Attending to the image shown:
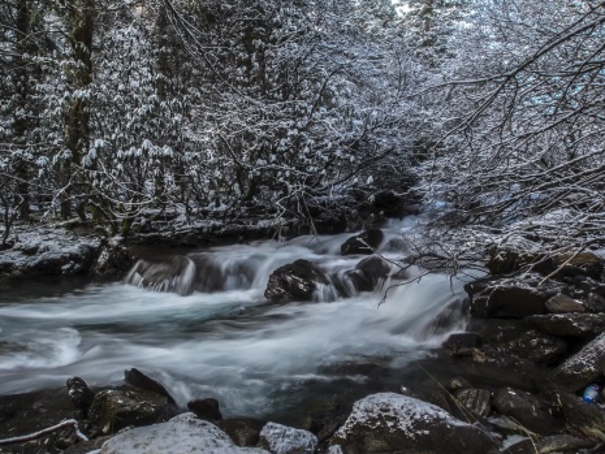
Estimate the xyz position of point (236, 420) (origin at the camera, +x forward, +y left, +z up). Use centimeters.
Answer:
(371, 56, -163)

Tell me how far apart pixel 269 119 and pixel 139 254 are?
416 centimetres

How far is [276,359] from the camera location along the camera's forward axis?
5455 millimetres

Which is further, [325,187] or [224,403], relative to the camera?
[325,187]

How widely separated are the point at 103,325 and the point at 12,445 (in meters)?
3.62

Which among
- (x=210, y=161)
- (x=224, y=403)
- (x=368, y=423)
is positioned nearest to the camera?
(x=368, y=423)

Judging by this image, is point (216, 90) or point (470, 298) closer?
point (470, 298)

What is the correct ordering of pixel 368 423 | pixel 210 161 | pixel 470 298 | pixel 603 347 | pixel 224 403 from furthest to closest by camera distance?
pixel 210 161 → pixel 470 298 → pixel 224 403 → pixel 603 347 → pixel 368 423

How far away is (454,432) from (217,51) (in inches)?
323

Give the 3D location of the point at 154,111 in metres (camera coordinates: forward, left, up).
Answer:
(10.13, 3.43, 2.68)

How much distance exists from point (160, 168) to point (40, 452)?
7941 mm

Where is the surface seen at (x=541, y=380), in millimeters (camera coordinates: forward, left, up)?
(3977, -2196, -1405)

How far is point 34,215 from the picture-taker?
13.1 m

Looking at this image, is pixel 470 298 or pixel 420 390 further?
pixel 470 298

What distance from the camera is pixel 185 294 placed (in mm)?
8419

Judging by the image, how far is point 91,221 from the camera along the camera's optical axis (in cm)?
1100

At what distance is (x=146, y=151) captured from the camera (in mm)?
9514

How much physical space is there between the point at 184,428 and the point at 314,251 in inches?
297

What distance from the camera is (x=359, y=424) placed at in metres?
2.94

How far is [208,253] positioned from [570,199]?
7.46 m

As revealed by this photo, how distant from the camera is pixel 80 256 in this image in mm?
9483

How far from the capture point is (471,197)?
4539mm

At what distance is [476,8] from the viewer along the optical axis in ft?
42.3
